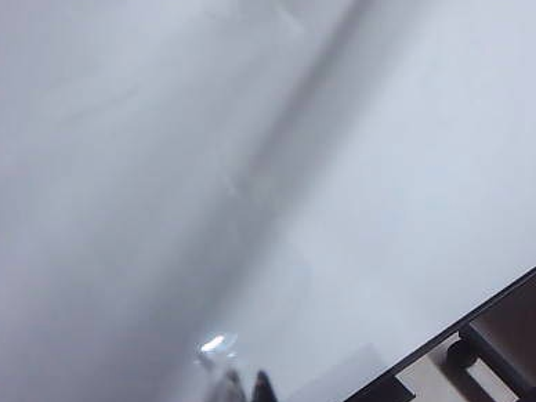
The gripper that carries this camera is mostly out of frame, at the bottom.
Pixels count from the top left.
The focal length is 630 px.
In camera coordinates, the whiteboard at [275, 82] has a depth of 369 millimeters.
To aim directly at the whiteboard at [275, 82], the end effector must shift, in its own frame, down.
